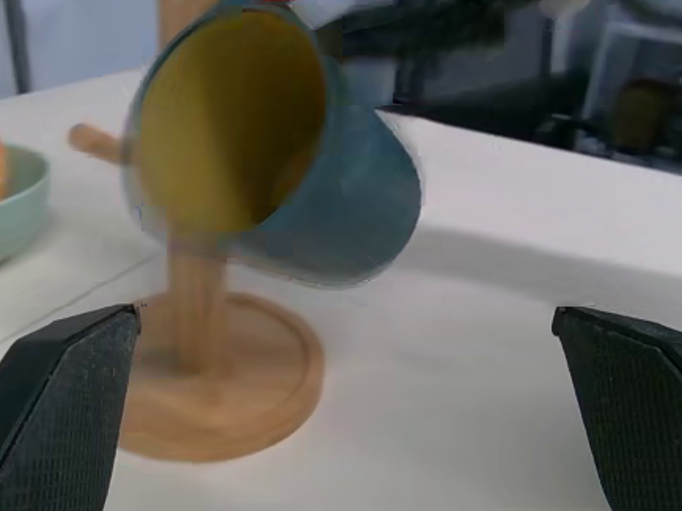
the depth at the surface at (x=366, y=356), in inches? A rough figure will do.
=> 14 inches
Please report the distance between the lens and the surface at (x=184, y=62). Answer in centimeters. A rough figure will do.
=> 21 centimeters
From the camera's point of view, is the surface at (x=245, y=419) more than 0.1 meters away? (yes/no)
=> Yes
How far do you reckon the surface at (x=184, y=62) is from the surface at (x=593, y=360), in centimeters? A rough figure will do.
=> 17 centimeters
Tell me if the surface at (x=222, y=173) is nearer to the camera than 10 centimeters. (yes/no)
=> No
